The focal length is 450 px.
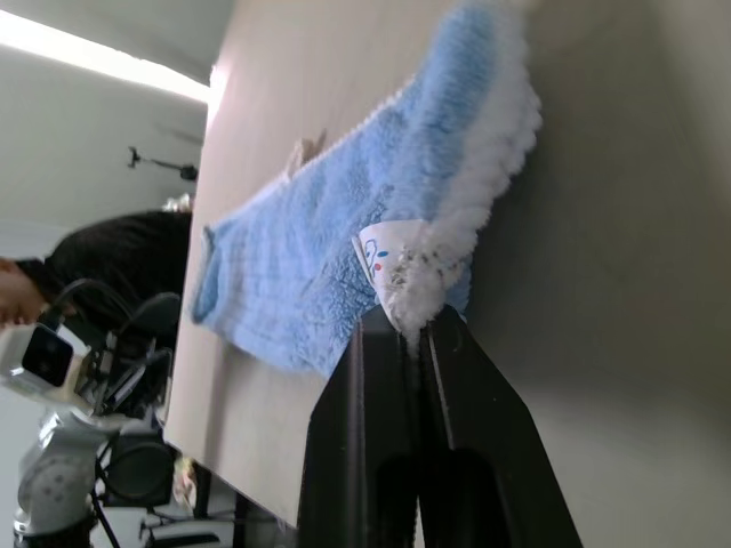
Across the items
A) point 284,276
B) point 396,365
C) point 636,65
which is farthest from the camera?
point 284,276

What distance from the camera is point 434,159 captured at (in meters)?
0.103

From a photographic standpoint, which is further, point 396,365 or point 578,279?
point 578,279

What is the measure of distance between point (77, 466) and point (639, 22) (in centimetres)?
51.6

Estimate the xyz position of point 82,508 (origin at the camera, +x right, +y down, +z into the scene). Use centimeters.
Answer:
(-27.2, 23.1, 43.7)

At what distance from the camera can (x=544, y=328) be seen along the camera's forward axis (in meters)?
0.106

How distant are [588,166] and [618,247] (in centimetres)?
2.0

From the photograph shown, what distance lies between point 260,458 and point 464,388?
237 mm

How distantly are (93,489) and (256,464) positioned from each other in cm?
28.3

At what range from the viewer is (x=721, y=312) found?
79mm

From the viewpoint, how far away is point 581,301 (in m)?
0.099

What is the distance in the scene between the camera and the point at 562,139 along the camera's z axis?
0.352 feet

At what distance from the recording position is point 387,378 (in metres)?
0.067

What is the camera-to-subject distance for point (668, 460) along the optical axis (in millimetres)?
83

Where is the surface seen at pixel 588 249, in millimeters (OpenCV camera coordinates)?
(51, -5, 99)

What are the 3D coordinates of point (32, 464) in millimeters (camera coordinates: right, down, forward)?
(-302, 176, 411)

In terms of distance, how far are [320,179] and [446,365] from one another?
0.137 m

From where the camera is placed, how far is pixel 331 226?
176 mm

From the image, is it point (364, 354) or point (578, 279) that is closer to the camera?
point (364, 354)

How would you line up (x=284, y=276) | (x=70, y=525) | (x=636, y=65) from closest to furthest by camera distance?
(x=636, y=65)
(x=284, y=276)
(x=70, y=525)

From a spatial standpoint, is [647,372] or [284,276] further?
[284,276]

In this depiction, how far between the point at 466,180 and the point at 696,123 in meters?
0.045

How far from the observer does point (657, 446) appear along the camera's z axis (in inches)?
3.34
